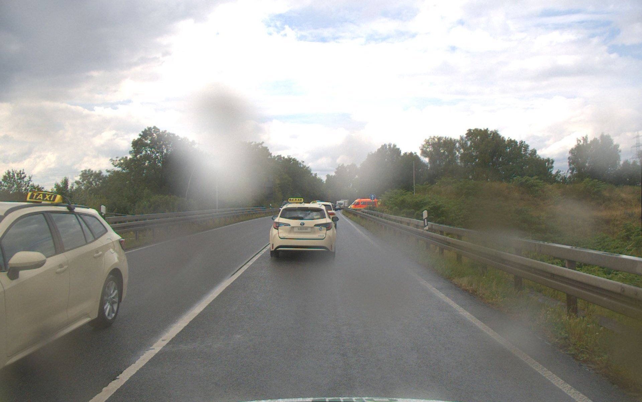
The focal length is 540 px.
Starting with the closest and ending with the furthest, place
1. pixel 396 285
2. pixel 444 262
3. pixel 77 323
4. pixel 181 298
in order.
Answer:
pixel 77 323 → pixel 181 298 → pixel 396 285 → pixel 444 262

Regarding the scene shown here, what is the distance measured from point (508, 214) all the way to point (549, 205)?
27792mm

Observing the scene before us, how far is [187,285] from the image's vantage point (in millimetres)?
9671

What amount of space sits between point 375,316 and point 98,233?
3.68 m

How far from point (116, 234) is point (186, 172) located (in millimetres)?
72454

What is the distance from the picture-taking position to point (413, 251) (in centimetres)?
1643

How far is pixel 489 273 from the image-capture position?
10348mm

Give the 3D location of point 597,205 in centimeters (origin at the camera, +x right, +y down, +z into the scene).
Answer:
(3619, 101, 7203)

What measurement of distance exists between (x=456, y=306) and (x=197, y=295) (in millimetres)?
4093

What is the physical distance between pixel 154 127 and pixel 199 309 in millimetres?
76870

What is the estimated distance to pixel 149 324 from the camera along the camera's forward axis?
6619mm

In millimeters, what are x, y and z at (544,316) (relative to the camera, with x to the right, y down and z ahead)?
(2795, 1449, 6912)

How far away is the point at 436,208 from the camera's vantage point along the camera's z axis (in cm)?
4060

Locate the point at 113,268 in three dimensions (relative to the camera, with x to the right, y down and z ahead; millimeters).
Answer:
(-2526, 796, 6405)

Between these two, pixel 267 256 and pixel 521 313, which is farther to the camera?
pixel 267 256

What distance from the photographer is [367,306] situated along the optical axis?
8.05 m

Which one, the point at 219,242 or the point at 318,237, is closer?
the point at 318,237

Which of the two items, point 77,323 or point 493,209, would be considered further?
point 493,209

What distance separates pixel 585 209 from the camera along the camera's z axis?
230 ft

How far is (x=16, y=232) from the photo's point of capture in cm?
468

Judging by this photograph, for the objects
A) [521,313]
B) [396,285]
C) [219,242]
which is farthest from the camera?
[219,242]

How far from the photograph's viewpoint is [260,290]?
9185 mm

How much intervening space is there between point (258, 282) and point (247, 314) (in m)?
2.86
